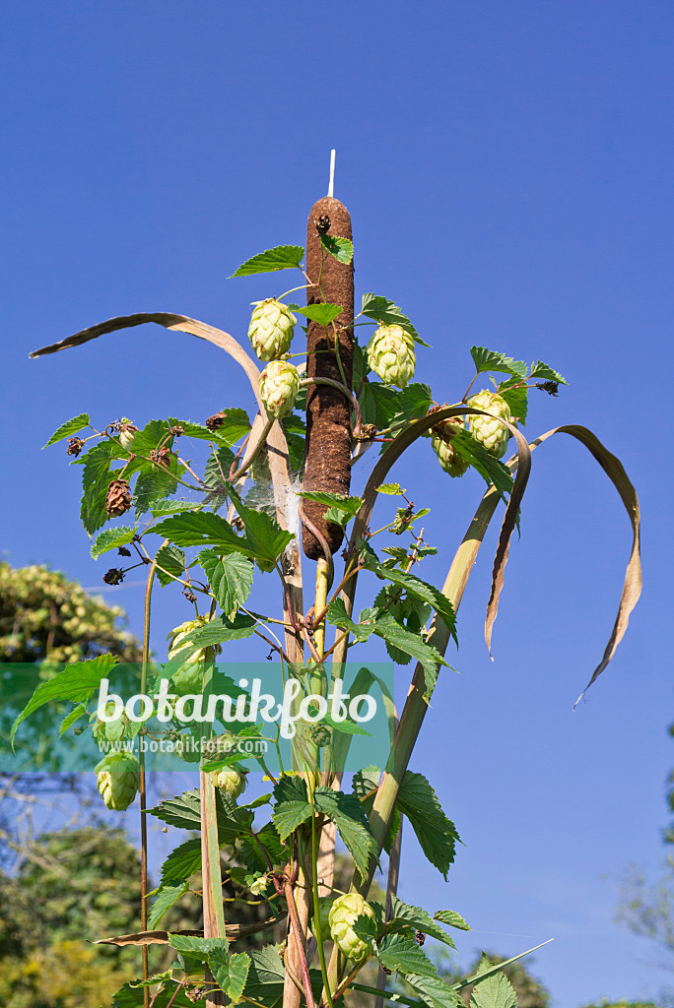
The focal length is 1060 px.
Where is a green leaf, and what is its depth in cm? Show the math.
Pixel: (225, 535)
Endpoints: (156, 527), (291, 539)
Size in the image = √((291 − 156)² + (539 − 527)²) = 136 px
Physical size ≈ 6.2 cm
Distance = focal length × physical size / size in the image = 1060 × 6.2 / 136 = 48.3 cm
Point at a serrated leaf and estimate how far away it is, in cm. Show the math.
Pixel: (69, 685)
Endpoints: (9, 733), (115, 657)
Size in the image = √((115 − 9)² + (733 − 657)²) = 130 px
Physical size ≈ 6.6 cm
Distance = focal length × physical size / size in the image = 1060 × 6.6 / 130 = 53.8 cm
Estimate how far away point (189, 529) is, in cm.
48.3
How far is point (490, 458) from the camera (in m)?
0.542
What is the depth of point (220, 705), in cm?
53.2
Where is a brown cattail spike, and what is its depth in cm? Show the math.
Pixel: (329, 366)
Endpoints: (320, 556), (329, 197)
Size in the image = √((329 − 320)² + (556 − 197)²) = 359 px
Physical size ≈ 18.7 cm
Distance = focal length × physical size / size in the image = 1060 × 18.7 / 359 = 55.2 cm
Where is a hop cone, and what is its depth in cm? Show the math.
Pixel: (192, 661)
Endpoints: (186, 620), (188, 693)
Size in the image = √((188 − 186)² + (693 − 620)²) = 73 px
Physical size ≈ 3.7 cm
Distance = focal length × physical size / size in the image = 1060 × 3.7 / 73 = 53.7 cm
